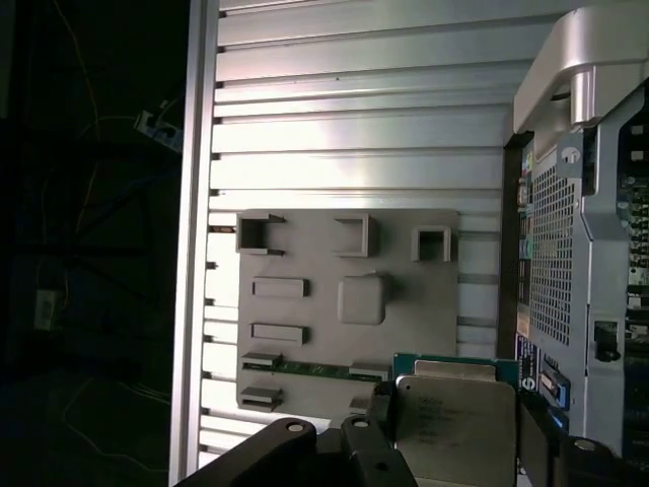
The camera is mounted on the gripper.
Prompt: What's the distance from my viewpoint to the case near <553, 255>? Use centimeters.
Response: 25.1

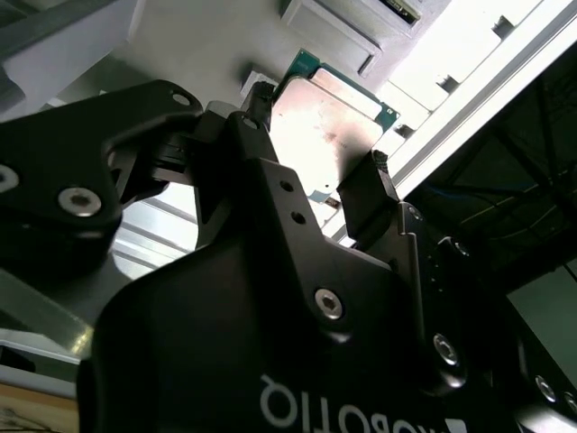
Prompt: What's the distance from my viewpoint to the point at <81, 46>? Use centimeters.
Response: 14.4

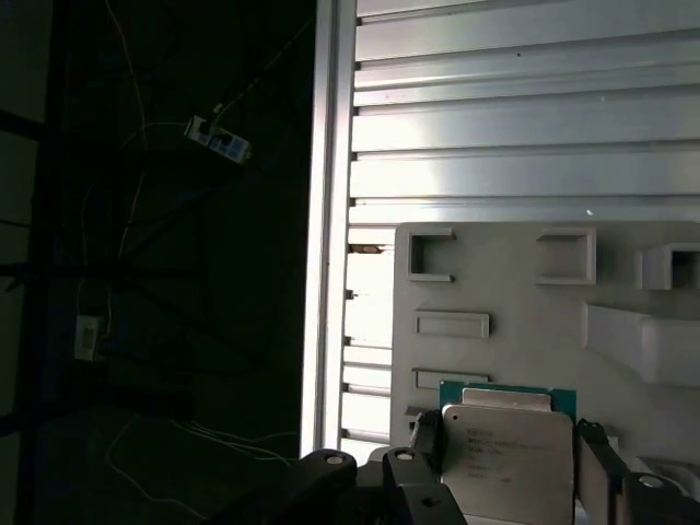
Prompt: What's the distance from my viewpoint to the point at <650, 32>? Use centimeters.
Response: 31.0

